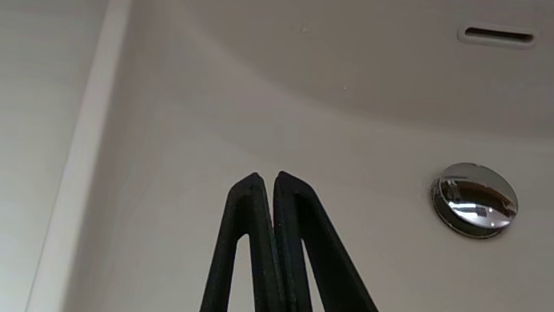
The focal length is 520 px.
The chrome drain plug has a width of 68 millimeters.
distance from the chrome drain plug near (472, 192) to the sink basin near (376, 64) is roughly 135 millimeters
